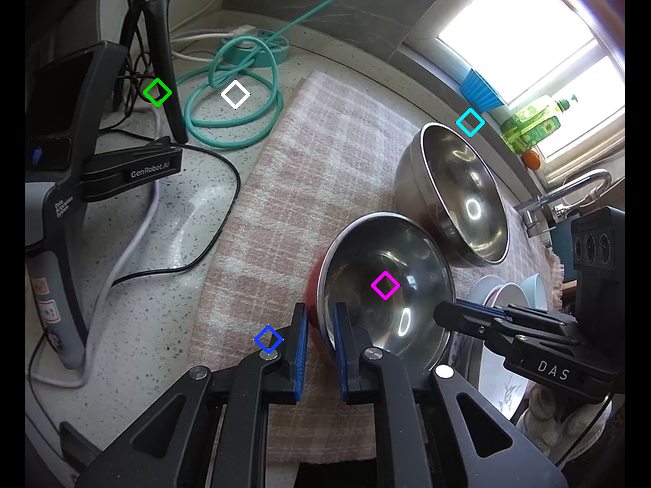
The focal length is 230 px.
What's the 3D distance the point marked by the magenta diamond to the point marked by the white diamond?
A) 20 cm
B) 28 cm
B) 28 cm
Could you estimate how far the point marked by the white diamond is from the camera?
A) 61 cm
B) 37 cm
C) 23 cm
C) 23 cm
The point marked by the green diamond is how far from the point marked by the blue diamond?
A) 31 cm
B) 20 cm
A) 31 cm
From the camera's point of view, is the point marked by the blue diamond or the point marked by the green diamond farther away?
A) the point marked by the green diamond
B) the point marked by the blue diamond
A) the point marked by the green diamond
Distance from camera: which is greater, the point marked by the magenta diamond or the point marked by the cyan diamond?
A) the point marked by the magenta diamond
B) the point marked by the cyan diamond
B) the point marked by the cyan diamond
